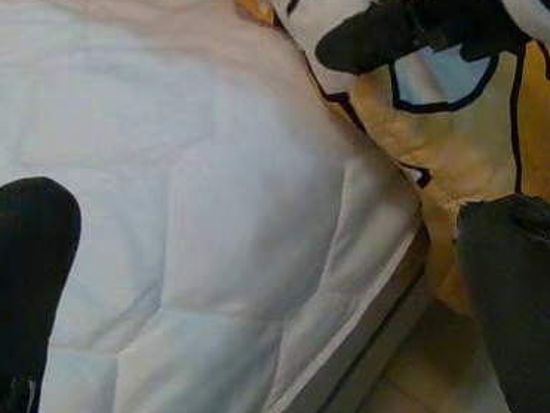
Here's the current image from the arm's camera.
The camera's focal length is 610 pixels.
Operator: What's the range from the camera to the spot at pixel [283, 255]?
(1) 365 mm (2) 532 mm
Robot: (1) 365 mm
Operator: Compared with the spot at pixel [387, 212], is the spot at pixel [184, 301] farther from the camera?
(1) No (2) Yes
Robot: (1) No
Operator: Let me know the depth of the spot at pixel [519, 168].
(1) 879 mm (2) 193 mm (3) 412 mm
Robot: (3) 412 mm
Operator: In the actual world, the spot at pixel [365, 135] is how far from the spot at pixel [387, 212]?
(1) 59 mm (2) 39 mm
Robot: (1) 59 mm
Operator: Where along the depth axis is the spot at pixel [221, 296], counting from the camera?
(1) 333 mm (2) 778 mm (3) 509 mm
Robot: (1) 333 mm
